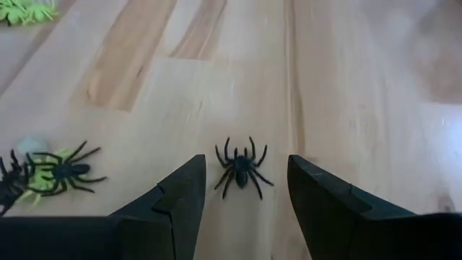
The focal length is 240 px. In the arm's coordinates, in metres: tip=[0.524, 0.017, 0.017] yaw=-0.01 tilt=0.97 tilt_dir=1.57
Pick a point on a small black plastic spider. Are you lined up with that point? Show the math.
Small black plastic spider: pixel (241, 166)
Where the gripper would land, going straight down: (250, 178)
Gap right in the picture ≈ -0.005 m
Gap up in the picture ≈ 0.006 m
Picture right, in the arm's axes = (cos(yaw), sin(yaw)) = (cos(-0.01), sin(-0.01)) = (1.000, -0.010)
Picture up, in the arm's axes = (-sin(yaw), cos(yaw)) = (0.010, 1.000)
Move = gap right × picture right + gap up × picture up = -0.005 × (1.000, -0.010) + 0.006 × (0.010, 1.000) = (-0.005, 0.006) m
Target = tip + move = (0.524, 0.017) + (-0.005, 0.006) = (0.519, 0.023) m
Distance to move = √((-0.005)² + 0.006²) = 0.008 m
Lined up (within 0.02 m)? 0.008 < 0.02, so yes
